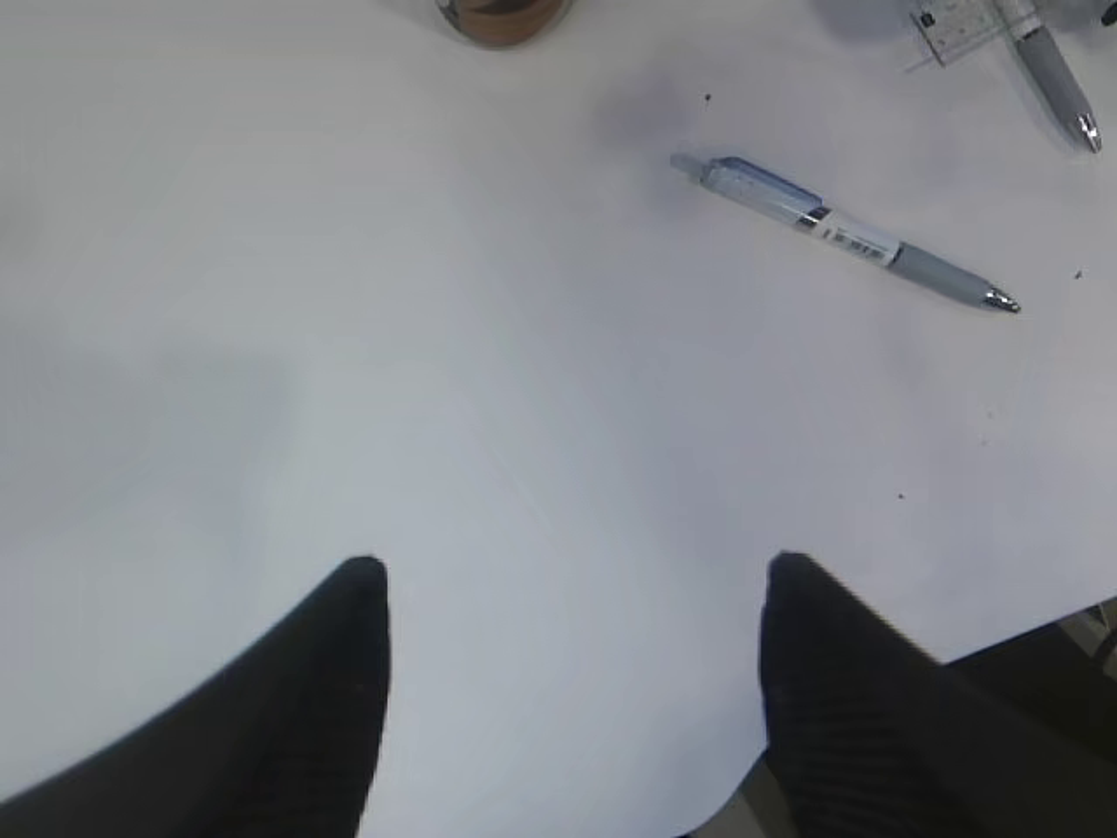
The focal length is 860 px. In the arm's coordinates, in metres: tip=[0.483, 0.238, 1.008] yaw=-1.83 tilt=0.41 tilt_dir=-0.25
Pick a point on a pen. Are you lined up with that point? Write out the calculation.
Pen: pixel (735, 178)
Going straight down, the gripper lands at: (568, 491)
Offset right in the image ~ 0.067 m
Offset up in the image ~ 0.127 m
Image right, in the arm's axes = (cos(yaw), sin(yaw)) = (cos(-1.83), sin(-1.83)) = (-0.256, -0.967)
Image up, in the arm's axes = (-sin(yaw), cos(yaw)) = (0.967, -0.256)
Move = offset right * image right + offset up * image up = 0.067 * (-0.256, -0.967) + 0.127 * (0.967, -0.256) = (0.106, -0.097) m
Goal = tip + move = (0.483, 0.238) + (0.106, -0.097) = (0.589, 0.141) m
Length of the move = sqrt(0.106**2 + (-0.097)**2) = 0.144 m
Lined up (within 0.02 m)? 0.144 >= 0.02, so no
